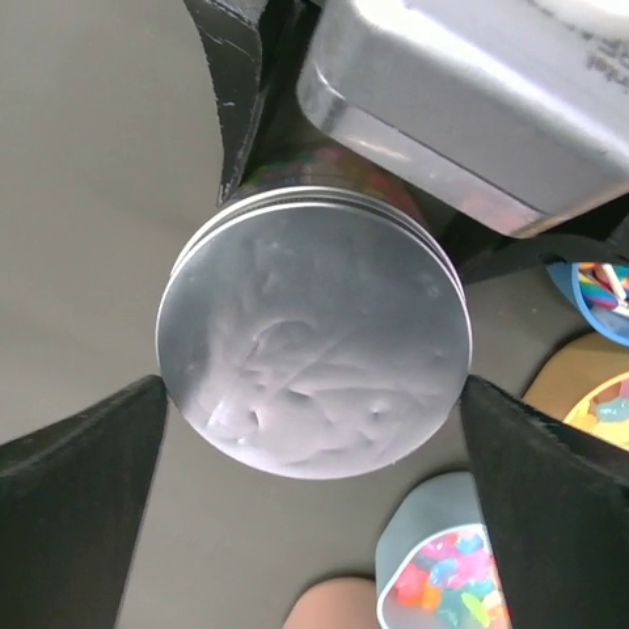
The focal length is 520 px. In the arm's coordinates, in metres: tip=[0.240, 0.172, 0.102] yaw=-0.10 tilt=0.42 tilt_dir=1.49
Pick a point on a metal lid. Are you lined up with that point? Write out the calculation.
Metal lid: pixel (315, 328)
Where the gripper would land: (312, 388)
Error right in the image ~ 0.002 m
Error up in the image ~ 0.023 m
Image right, in the arm's axes = (cos(yaw), sin(yaw)) = (cos(-0.10), sin(-0.10)) = (0.995, -0.100)
Image up, in the arm's axes = (-sin(yaw), cos(yaw)) = (0.100, 0.995)
Move = error right * image right + error up * image up = 0.002 * (0.995, -0.100) + 0.023 * (0.100, 0.995) = (0.004, 0.023) m
Goal = tip + move = (0.240, 0.172) + (0.004, 0.023) = (0.244, 0.195) m
Distance to move = sqrt(0.004**2 + 0.023**2) = 0.023 m
Lined up (within 0.02 m)? 0.023 >= 0.02, so no
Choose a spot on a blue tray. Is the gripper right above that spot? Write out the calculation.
Blue tray: pixel (608, 324)
Where the gripper would land: (312, 388)
Error right in the image ~ 0.115 m
Error up in the image ~ -0.005 m (measured parallel to the ground, though from here the point appears above the landing spot)
Image right, in the arm's axes = (cos(yaw), sin(yaw)) = (cos(-0.10), sin(-0.10)) = (0.995, -0.100)
Image up, in the arm's axes = (-sin(yaw), cos(yaw)) = (0.100, 0.995)
Move = error right * image right + error up * image up = 0.115 * (0.995, -0.100) + (-0.005) * (0.100, 0.995) = (0.114, -0.016) m
Goal = tip + move = (0.240, 0.172) + (0.114, -0.016) = (0.354, 0.156) m
Distance to move = sqrt(0.114**2 + (-0.016)**2) = 0.115 m
Lined up (within 0.02 m)? 0.115 >= 0.02, so no
